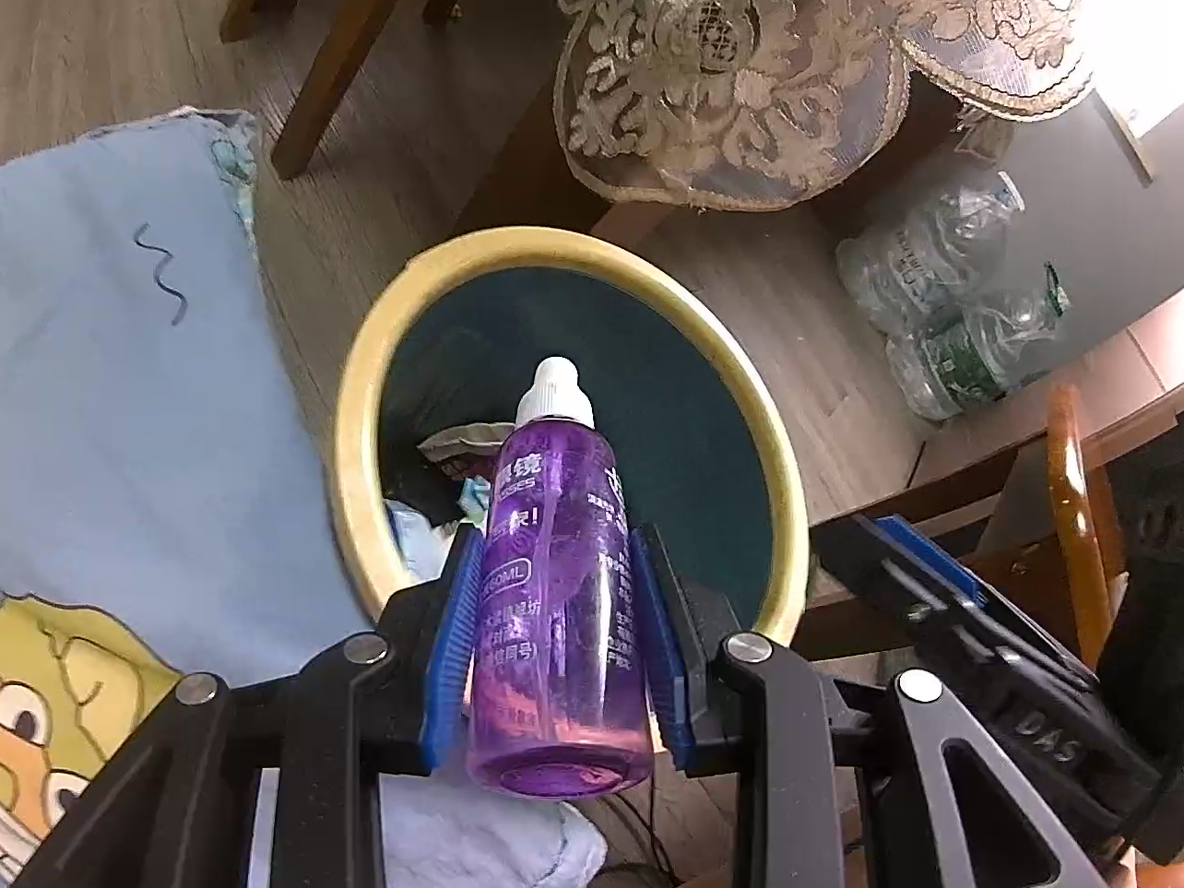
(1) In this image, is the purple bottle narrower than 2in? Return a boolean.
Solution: True
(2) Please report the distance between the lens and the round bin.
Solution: From the viewpoint of this photo, the round bin is 12.4in away.
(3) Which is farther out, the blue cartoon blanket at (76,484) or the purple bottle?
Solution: When the blue cartoon blanket and the purple bottle are compared by camera distance, the farther is the blue cartoon blanket.
